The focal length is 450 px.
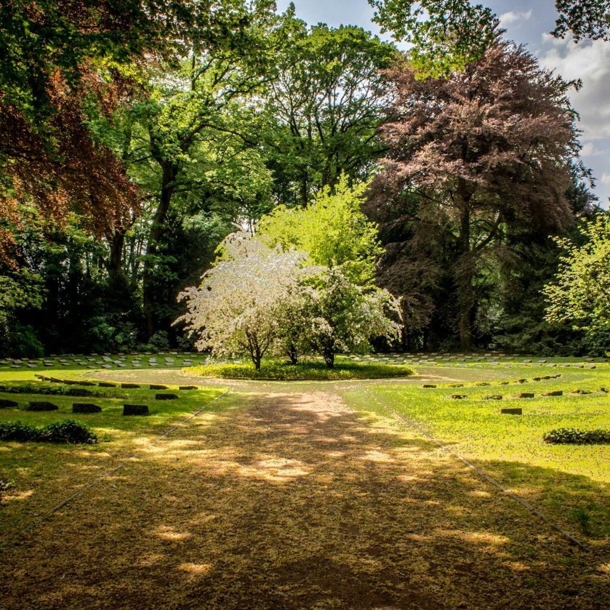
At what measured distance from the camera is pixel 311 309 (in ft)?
47.4

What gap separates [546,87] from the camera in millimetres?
21438

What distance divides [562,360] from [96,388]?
17.8 m

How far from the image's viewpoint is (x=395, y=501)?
3.64 metres

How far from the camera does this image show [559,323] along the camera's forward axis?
20062 mm

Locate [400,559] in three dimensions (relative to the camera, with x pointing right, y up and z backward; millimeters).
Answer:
(571, -1517, -2717)

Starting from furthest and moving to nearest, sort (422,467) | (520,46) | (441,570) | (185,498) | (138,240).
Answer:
(138,240) > (520,46) > (422,467) > (185,498) > (441,570)

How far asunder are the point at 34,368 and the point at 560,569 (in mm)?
14801

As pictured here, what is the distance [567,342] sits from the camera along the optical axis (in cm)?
2136

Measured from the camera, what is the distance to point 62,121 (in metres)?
8.67

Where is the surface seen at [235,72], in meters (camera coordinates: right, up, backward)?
(-3.41, 11.29, -22.14)

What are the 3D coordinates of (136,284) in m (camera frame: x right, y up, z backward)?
(-9.29, 1.13, -25.02)

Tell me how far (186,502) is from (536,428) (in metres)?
4.58

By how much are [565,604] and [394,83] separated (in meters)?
25.9

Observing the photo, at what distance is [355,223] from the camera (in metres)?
16.9

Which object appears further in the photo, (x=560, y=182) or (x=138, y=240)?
(x=138, y=240)

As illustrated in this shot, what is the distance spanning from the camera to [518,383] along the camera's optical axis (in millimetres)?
10984

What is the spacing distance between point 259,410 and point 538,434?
426 cm

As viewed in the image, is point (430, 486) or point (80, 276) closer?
point (430, 486)

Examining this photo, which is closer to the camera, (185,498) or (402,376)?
(185,498)

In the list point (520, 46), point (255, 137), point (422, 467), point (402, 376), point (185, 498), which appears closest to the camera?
point (185, 498)

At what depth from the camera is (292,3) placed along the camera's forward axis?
21.7 meters

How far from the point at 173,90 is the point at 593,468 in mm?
24869
